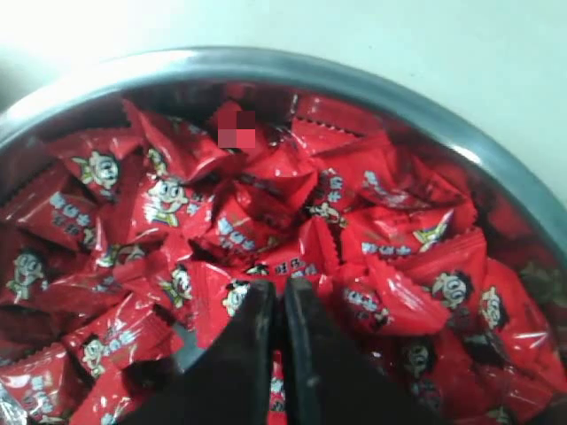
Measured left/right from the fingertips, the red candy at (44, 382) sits 82 mm left.
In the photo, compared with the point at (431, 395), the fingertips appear higher.
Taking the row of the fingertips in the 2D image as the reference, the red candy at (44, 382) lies below it.
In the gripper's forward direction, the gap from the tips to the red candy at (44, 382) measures 21 mm.
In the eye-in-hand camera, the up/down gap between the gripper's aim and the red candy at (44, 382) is 44 mm down.
